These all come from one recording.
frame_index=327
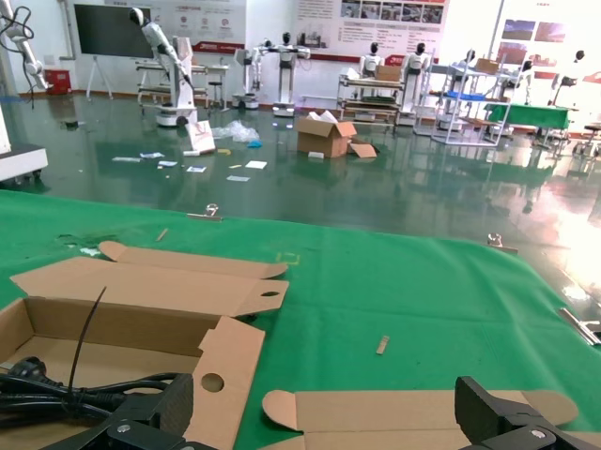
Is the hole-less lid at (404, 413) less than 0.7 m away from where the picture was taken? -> yes
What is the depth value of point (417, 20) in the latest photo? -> roughly 5.09 m
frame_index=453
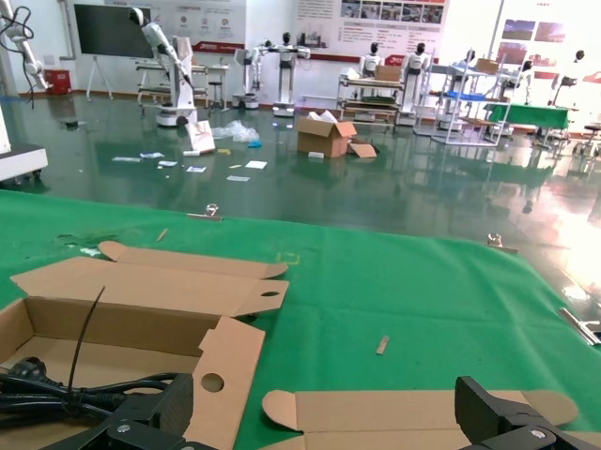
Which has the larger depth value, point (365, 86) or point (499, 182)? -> point (365, 86)
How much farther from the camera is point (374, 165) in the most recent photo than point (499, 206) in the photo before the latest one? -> 0.80 m
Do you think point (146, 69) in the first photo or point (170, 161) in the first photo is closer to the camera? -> point (170, 161) in the first photo
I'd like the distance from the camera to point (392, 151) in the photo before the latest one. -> roughly 4.36 m
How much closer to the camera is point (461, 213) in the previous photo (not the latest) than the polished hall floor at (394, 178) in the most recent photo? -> 0.63 m
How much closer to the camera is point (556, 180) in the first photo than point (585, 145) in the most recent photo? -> 1.08 m
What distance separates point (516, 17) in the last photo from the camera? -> roughly 4.83 m
